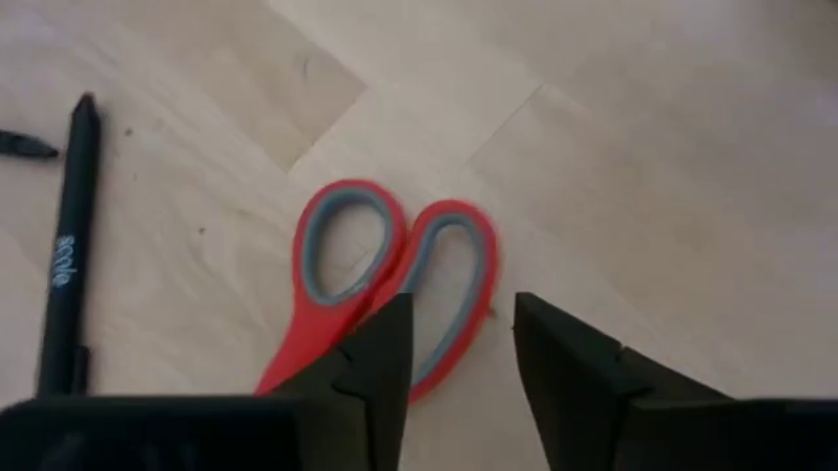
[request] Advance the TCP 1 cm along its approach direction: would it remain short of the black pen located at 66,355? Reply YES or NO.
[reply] YES
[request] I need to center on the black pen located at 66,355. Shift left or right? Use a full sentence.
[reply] The side of the gripper that the black pen located at 66,355 is on is the left.
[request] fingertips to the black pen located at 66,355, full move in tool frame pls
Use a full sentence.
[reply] Using the gripper's own axes, the move from the fingertips to the black pen located at 66,355 is 13.6 cm left, 3.5 cm down and 2.8 cm forward.
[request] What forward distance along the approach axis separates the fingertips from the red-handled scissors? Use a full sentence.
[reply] The forward distance from the fingertips along the tool axis to the red-handled scissors is 2.6 cm.
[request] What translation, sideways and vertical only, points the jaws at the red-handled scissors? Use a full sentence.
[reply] In the plane normal to the approach direction, the tool must move to align with the red-handled scissors by 4.1 cm left and 1.9 cm down.
